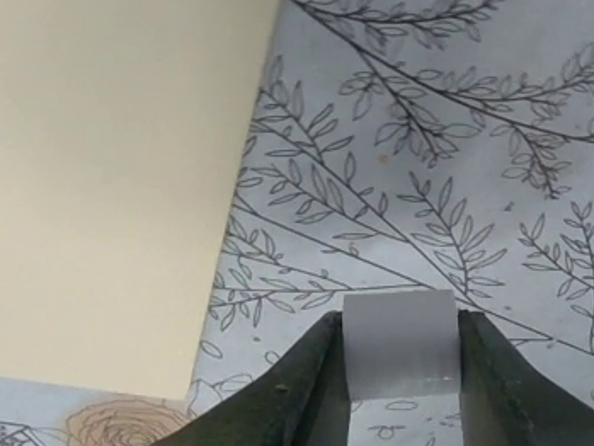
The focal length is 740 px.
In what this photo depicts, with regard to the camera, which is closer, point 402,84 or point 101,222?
point 402,84

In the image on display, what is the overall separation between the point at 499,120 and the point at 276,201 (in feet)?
0.158

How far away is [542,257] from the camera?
0.528 ft

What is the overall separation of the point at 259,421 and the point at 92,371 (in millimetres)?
114

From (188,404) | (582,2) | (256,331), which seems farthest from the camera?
(188,404)

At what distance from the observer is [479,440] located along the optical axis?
106 millimetres

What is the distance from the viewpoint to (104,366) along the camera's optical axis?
0.623ft

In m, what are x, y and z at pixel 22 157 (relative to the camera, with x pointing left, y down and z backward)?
(0.051, -0.012, -0.147)

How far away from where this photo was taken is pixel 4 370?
0.628 feet

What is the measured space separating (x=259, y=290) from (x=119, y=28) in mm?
68

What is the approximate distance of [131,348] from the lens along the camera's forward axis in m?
0.185

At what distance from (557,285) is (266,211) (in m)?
0.070

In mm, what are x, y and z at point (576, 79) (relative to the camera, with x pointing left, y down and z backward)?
(-52, -27, -131)

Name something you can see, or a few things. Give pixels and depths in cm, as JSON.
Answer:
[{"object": "small white cap", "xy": [397, 351], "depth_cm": 13.5}]

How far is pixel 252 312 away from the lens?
0.177 metres

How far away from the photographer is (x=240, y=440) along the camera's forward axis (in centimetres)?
8.3

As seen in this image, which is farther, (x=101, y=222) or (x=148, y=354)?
(x=148, y=354)

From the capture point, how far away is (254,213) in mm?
157
